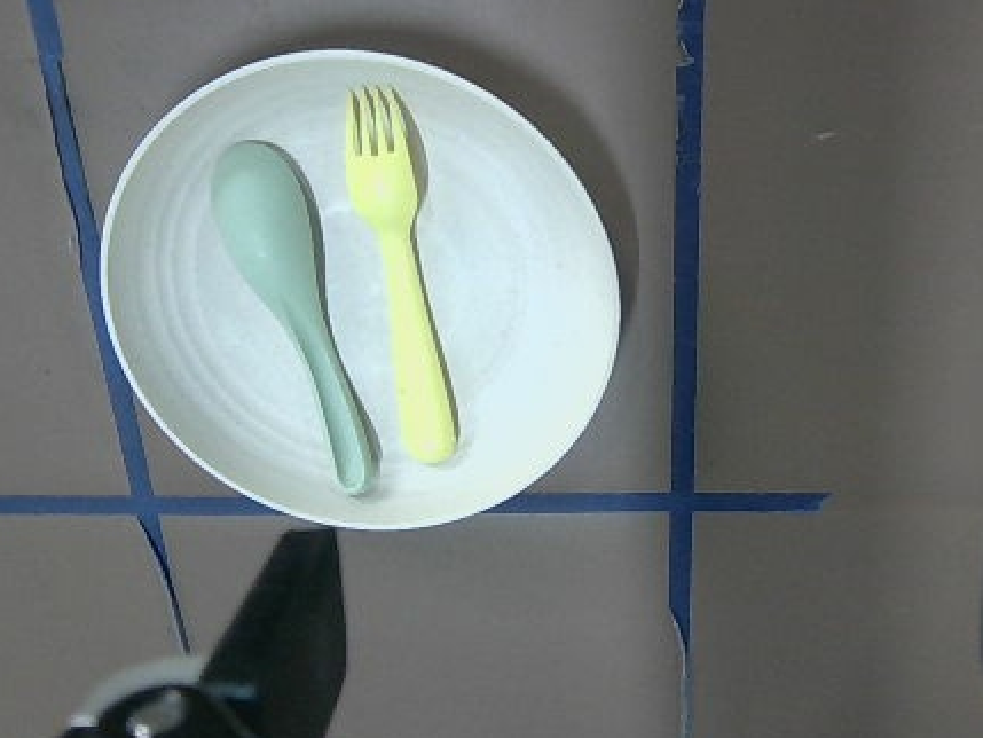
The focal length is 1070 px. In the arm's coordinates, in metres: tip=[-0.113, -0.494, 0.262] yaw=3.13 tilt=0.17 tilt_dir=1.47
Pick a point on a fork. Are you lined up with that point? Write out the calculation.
Fork: pixel (409, 305)
Spot straight below the gripper: (639, 132)
Error right in the image ≈ -0.091 m
Error up in the image ≈ -0.066 m
Image right, in the arm's axes = (cos(yaw), sin(yaw)) = (cos(3.13), sin(3.13)) = (-1.000, 0.012)
Image up, in the arm's axes = (-sin(yaw), cos(yaw)) = (-0.012, -1.000)
Move = error right × image right + error up × image up = -0.091 × (-1.000, 0.012) + (-0.066) × (-0.012, -1.000) = (0.092, 0.065) m
New position = tip + move = (-0.113, -0.494) + (0.092, 0.065) = (-0.021, -0.429) m
Distance to move = √(0.092² + 0.065²) = 0.113 m
Lined up (within 0.02 m)? 0.113 ≥ 0.02, so no
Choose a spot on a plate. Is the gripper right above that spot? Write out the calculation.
Plate: pixel (523, 271)
Spot straight below the gripper: (639, 132)
Error right in the image ≈ -0.046 m
Error up in the image ≈ -0.055 m
Image right, in the arm's axes = (cos(yaw), sin(yaw)) = (cos(3.13), sin(3.13)) = (-1.000, 0.012)
Image up, in the arm's axes = (-sin(yaw), cos(yaw)) = (-0.012, -1.000)
Move = error right × image right + error up × image up = -0.046 × (-1.000, 0.012) + (-0.055) × (-0.012, -1.000) = (0.047, 0.054) m
New position = tip + move = (-0.113, -0.494) + (0.047, 0.054) = (-0.066, -0.440) m
Distance to move = √(0.047² + 0.054²) = 0.072 m
Lined up (within 0.02 m)? 0.072 ≥ 0.02, so no
